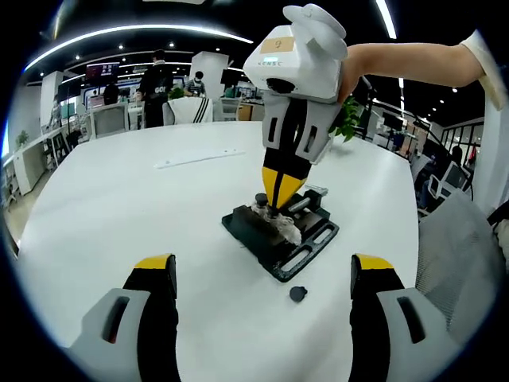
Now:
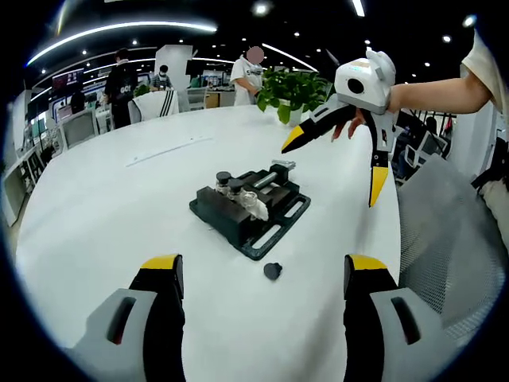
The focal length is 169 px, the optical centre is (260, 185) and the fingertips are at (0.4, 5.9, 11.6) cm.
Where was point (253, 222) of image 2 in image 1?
[285, 245]
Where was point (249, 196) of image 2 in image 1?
[286, 222]
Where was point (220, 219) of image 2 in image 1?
[254, 239]
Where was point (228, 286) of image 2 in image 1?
[253, 303]
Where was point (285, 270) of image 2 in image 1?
[310, 294]
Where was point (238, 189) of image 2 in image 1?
[276, 213]
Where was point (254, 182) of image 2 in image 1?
[289, 206]
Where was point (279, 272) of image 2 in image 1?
[304, 295]
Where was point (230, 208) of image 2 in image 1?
[265, 229]
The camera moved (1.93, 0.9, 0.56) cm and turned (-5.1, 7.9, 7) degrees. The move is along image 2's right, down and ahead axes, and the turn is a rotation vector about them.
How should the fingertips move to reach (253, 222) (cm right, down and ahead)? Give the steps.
Same point in image 1: (285, 245)
Lens distortion: too large to triangulate
Depth by eye ≈ 19.3 cm
Right of the camera = (x - centre x) · depth / focal length = (253 - 260) · 19.3 / 169 = -0.8 cm
Down from the camera = (y - centre y) · depth / focal length = (222 - 185) · 19.3 / 169 = 4.2 cm
Offset = (right, down, depth) - fingertips = (-0.8, 4.2, 19.3) - (0.4, 5.9, 11.6) = (-1.2, -1.7, 7.7) cm
Is that point where the fingertips would close? no
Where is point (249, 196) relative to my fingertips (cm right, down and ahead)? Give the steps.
Same point in image 1: (286, 222)
Lens distortion: small
With the camera's turn undone = (286, 222) rotated by (5.1, -7.9, -7) degrees = (266, 204)
Parallax in x = 266 - 249 = 17 px
Pixels from centre = 266 - 260 = 6 px
Depth = (focal length · move right - pixels from centre · move ahead) / parallax = (169 · 1.93 - 6 · 0.56) / 17 = (326.17 - 3.36) / 17 = 322.81 / 17 = 19.0 cm
Right of the camera = (x - centre x) · depth / focal length = (249 - 260) · 19.0 / 169 = -1.2 cm
Down from the camera = (y - centre y) · depth / focal length = (196 - 185) · 19.0 / 169 = 1.2 cm
Offset = (right, down, depth) - fingertips = (-1.2, 1.2, 19.0) - (0.4, 5.9, 11.6) = (-1.6, -4.7, 7.4) cm
Is that point where the fingertips would close? no
